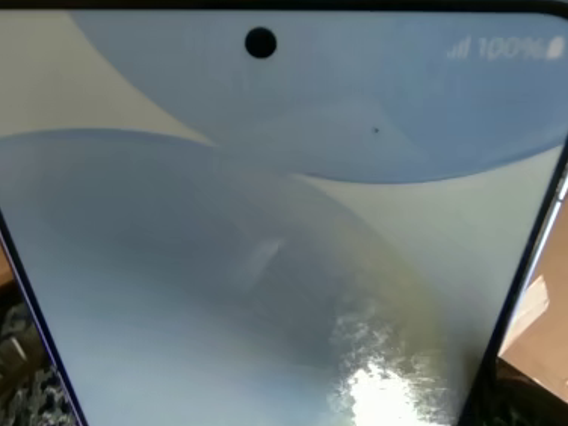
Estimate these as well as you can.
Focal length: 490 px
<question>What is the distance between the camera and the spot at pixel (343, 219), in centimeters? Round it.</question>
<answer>7</answer>
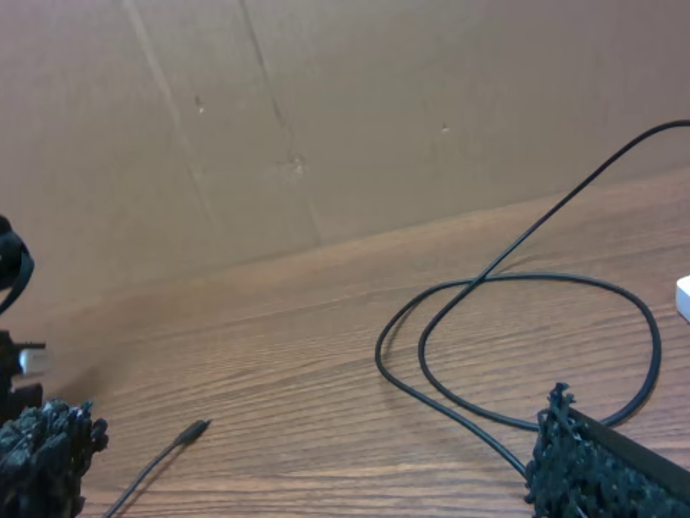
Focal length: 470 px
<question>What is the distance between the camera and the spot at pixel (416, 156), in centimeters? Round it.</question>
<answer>60</answer>
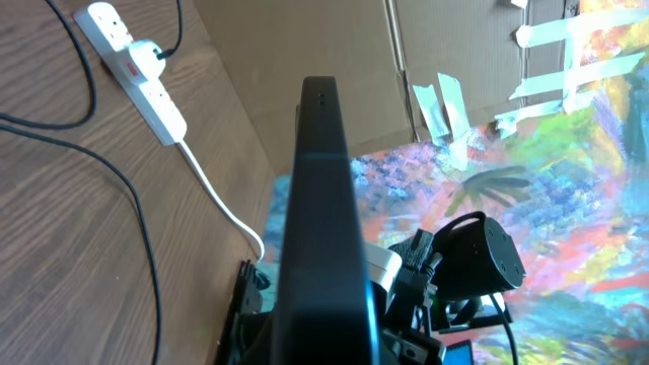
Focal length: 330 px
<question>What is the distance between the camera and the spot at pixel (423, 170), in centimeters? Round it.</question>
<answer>106</answer>
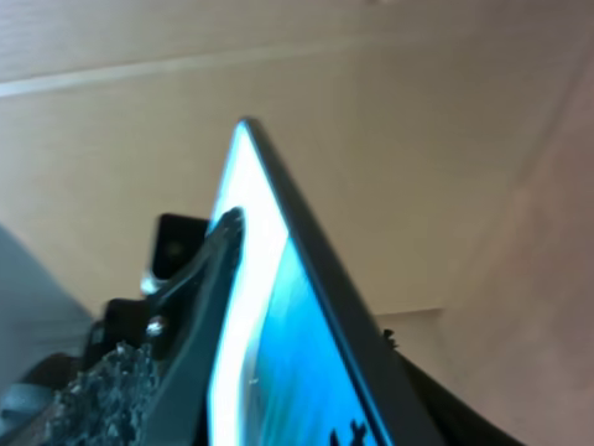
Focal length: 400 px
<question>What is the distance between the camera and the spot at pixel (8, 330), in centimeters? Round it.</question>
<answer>132</answer>
